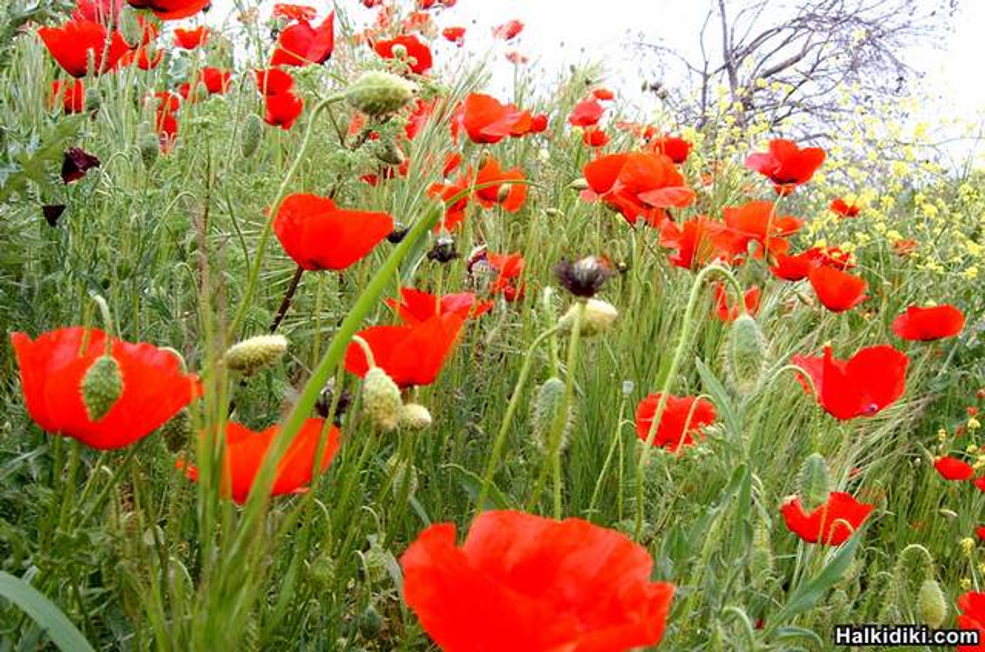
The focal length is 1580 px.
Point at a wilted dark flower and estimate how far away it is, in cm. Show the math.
Location: (584, 276)
Edges: (556, 276), (611, 272)
Size in pixels = √((611 − 556)² + (276 − 272)²) = 55 px
Real size ≈ 1.7 cm
Depth = focal length × real size / size in pixels = 1580 × 1.7 / 55 = 48.8 cm
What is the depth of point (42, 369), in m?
0.464
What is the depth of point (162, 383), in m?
0.453
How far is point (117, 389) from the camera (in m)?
0.443
